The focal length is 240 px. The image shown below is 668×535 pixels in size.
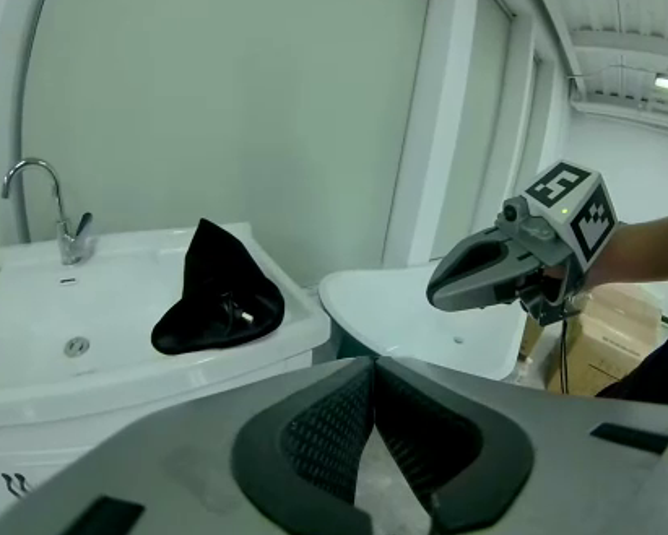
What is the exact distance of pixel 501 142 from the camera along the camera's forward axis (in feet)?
4.941

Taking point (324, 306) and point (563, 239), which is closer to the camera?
point (563, 239)

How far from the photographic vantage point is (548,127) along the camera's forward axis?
1.704m

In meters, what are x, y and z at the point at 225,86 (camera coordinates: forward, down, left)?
(0.638, -0.562, 0.365)

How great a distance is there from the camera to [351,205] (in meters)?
1.122

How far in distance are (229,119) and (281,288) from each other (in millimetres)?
597

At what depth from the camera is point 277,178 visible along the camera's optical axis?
876mm

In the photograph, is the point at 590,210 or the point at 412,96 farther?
the point at 412,96

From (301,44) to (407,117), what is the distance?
2.085 feet

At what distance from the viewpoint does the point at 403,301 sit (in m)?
1.024

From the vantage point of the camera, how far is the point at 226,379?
34.9cm

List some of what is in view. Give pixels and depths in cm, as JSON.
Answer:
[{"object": "bag", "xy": [220, 293], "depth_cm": 38.1}]

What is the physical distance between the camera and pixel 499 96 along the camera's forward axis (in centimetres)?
138.2

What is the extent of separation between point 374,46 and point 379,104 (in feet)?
0.875

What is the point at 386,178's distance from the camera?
1164 millimetres

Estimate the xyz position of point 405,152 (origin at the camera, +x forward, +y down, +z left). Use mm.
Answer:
(1139, -595, -363)

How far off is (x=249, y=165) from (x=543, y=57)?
9.960ft

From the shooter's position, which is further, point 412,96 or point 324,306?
point 412,96
